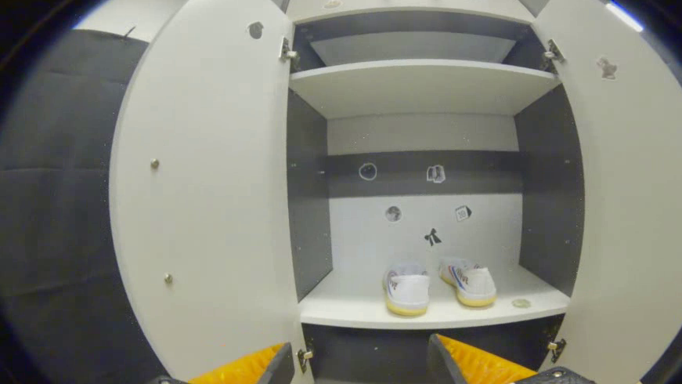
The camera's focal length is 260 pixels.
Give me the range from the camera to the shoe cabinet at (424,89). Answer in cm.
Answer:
Depth: 47.1 centimeters.
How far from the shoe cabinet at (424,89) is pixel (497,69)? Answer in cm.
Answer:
About 17.2 centimeters apart.
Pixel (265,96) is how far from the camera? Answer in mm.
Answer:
Roughly 329 millimeters.
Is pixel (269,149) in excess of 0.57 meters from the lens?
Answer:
Nope
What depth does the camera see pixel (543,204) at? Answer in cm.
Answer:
Around 43.8 centimeters.
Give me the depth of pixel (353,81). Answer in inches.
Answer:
17.8 inches from the camera.
